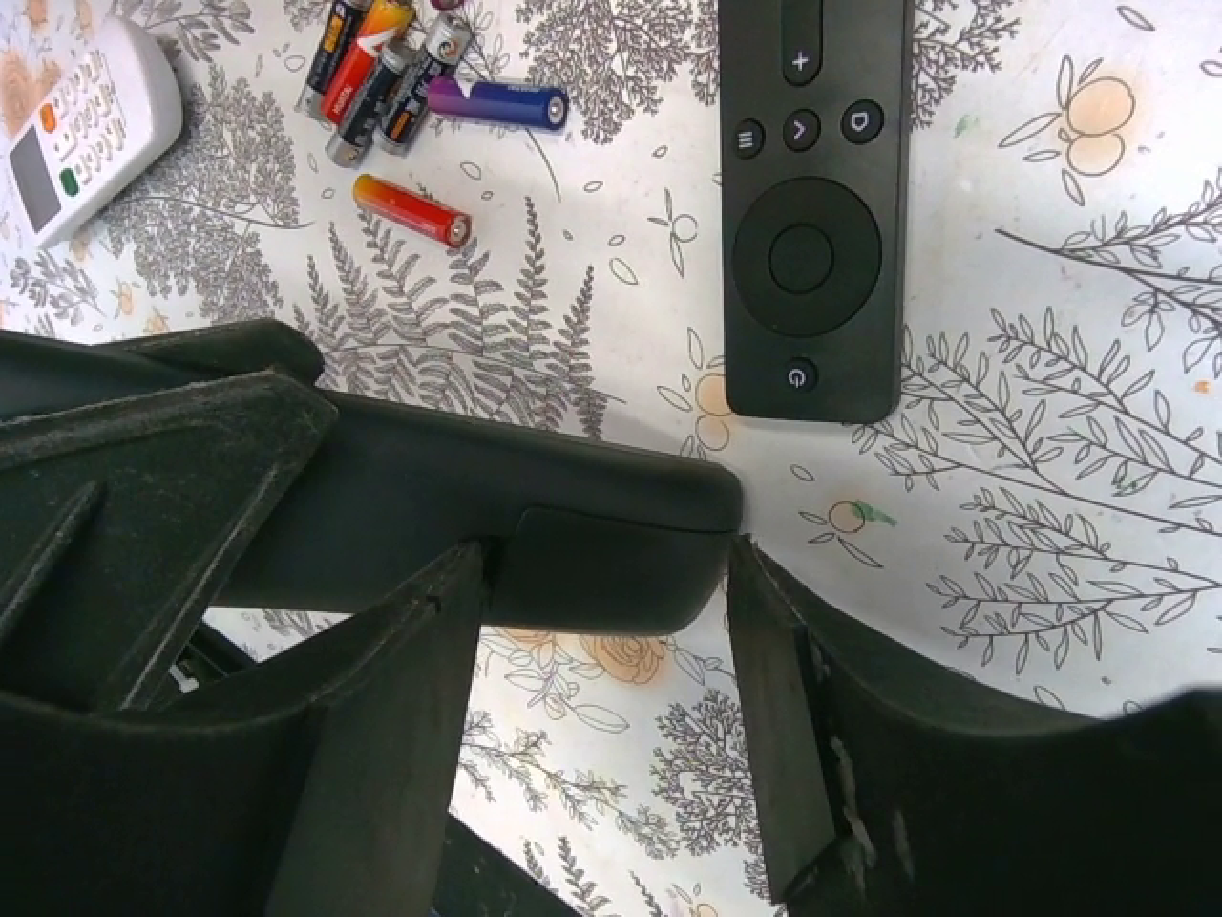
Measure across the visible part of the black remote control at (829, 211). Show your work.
Actual span ≈ 3.8 cm
Opposite edges: (722, 211), (904, 211)
Span in pixels = 904 − 722 = 182 px
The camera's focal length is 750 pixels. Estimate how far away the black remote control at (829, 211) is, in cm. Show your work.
Depth = focal length × actual span / span in pixels = 750 × 3.8 / 182 = 15.7 cm
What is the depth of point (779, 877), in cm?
10.4
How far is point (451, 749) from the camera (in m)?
0.120
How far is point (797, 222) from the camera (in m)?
0.154
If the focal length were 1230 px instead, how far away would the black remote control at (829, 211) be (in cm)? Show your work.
Depth = focal length × actual span / span in pixels = 1230 × 3.8 / 182 = 25.7 cm
